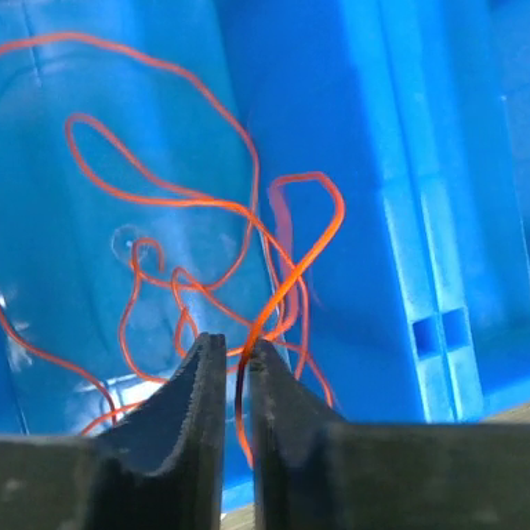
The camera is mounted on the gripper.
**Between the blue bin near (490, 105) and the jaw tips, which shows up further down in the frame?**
the jaw tips

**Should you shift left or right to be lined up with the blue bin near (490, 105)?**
right

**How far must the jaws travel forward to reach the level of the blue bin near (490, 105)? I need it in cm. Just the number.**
17.8

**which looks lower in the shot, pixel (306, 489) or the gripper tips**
pixel (306, 489)

